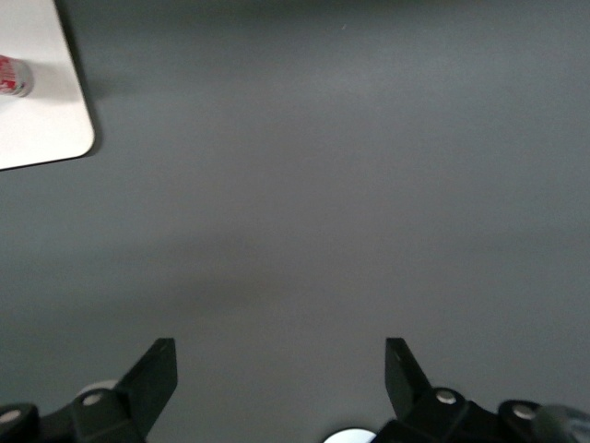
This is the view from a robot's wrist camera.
Between pixel (167, 310) and the tray located at (46, 121), what's the distance?
a. 1.567 m b. 0.161 m c. 0.343 m d. 0.733 m
c. 0.343 m
From the camera, how far is the bottle located at (14, 76)?
a. 0.472 m b. 0.767 m c. 2.027 m d. 1.247 m
a. 0.472 m
How far from pixel (247, 242) is the bottle located at (14, 76)?
a. 0.390 m b. 0.581 m c. 0.262 m
a. 0.390 m
How far from the camera would you say pixel (553, 189) is?
a. 0.396 m b. 0.862 m c. 0.585 m
c. 0.585 m
What's the z-distance of the tray located at (46, 121) from the camera?
a. 0.518 m b. 1.729 m c. 0.283 m d. 0.946 m
a. 0.518 m
